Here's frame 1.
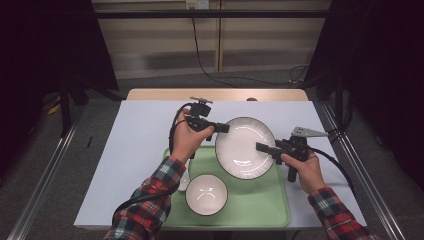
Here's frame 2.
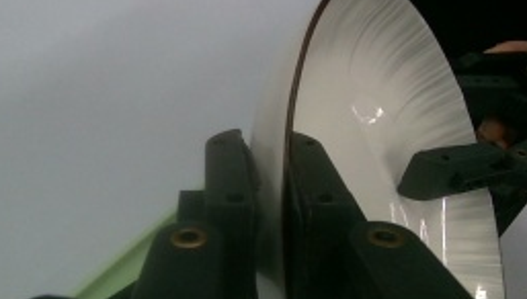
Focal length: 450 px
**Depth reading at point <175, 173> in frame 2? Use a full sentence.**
The z-distance from the camera to point <175, 173> in frame 2 is 9.7 in.

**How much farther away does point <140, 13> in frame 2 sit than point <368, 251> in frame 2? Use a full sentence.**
Along the depth axis, point <140, 13> in frame 2 lies beyond point <368, 251> in frame 2 by 9.0 in.

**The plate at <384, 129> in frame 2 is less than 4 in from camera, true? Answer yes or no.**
no

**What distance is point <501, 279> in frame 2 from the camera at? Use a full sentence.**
From where the picture was taken, point <501, 279> in frame 2 is about 8.5 in away.

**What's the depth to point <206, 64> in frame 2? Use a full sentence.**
Point <206, 64> in frame 2 lies at roughly 12.0 in from the camera.

